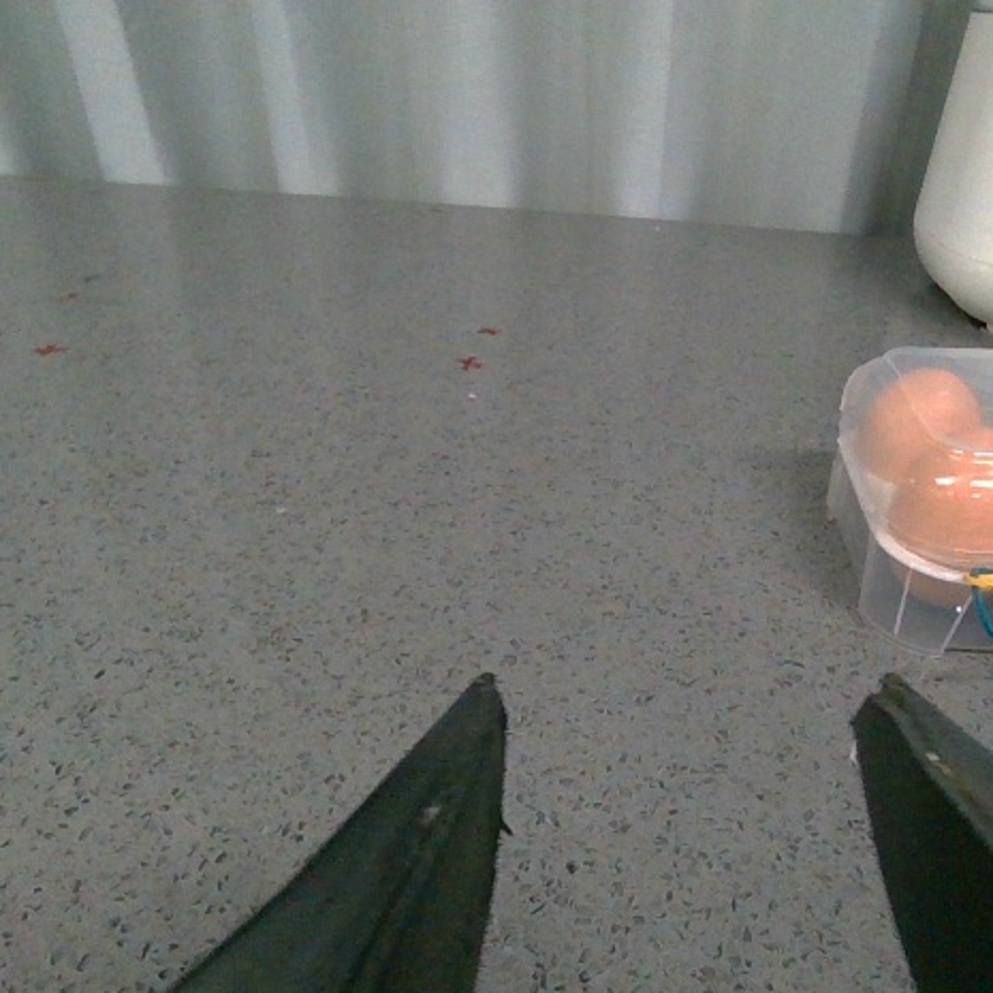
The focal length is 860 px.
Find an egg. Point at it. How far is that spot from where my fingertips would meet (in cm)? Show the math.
Where the fingertips would meet: pixel (675, 705), depth ≈ 10.2 cm
Egg: pixel (927, 404), depth ≈ 28.2 cm
Forward = object depth − fingertip depth = 28.2 − 10.2 = 18.0 cm
Right of the fingertips ≈ 9.9 cm
Down from the fingertips ≈ -6.1 cm
Distance = √(forward² + right² + down²) = √(18.0² + 9.9² + (-6.1)²) = 21.4 cm
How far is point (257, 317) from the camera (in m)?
0.482
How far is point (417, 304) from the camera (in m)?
0.513
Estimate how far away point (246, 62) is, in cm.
68.5
